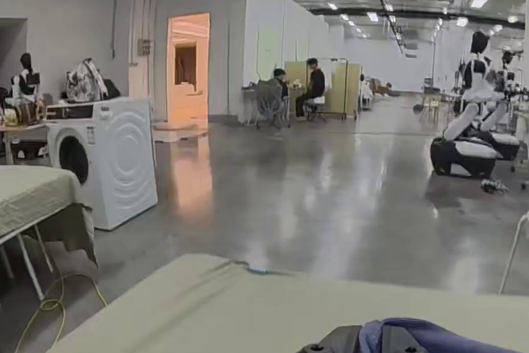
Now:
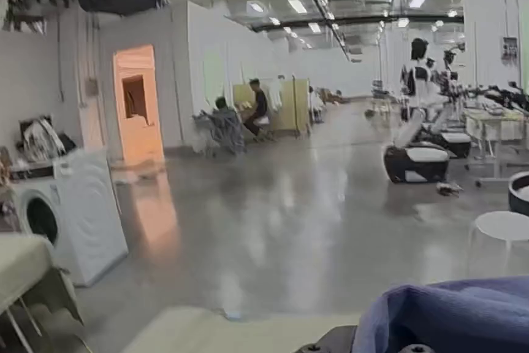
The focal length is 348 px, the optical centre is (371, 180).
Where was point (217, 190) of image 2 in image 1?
[256, 159]
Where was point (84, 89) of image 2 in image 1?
[136, 48]
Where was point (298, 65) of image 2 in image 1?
[352, 52]
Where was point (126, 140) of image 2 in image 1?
[172, 104]
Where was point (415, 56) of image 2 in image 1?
[475, 50]
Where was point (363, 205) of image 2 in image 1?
[402, 192]
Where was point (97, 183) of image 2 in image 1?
[135, 131]
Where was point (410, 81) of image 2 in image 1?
[467, 74]
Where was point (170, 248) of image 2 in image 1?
[200, 209]
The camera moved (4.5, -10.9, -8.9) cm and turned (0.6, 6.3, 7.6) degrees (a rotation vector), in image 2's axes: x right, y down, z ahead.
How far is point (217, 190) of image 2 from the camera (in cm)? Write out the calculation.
Same point in image 1: (256, 159)
Lens distortion: too large to triangulate
Depth ≈ 403.5 cm
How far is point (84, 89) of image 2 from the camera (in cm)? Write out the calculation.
Same point in image 1: (136, 48)
Lens distortion: too large to triangulate
Depth ≈ 531.5 cm
